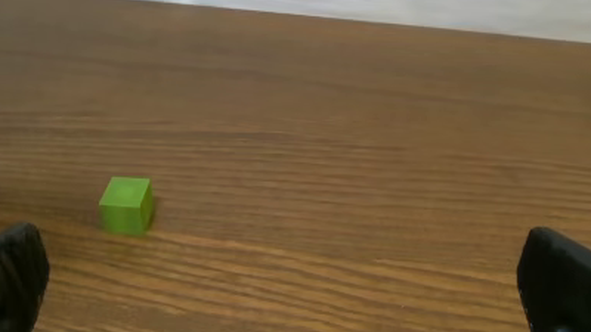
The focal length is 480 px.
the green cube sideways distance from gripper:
Left by 4 inches.
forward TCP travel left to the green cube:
6 inches.
